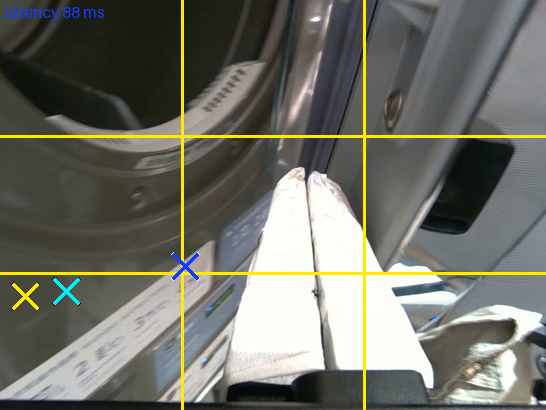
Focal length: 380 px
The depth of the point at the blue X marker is 19 in.
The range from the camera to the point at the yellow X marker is 11 in.
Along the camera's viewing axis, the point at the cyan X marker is 13 in out.
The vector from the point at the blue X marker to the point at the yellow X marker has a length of 8 in.
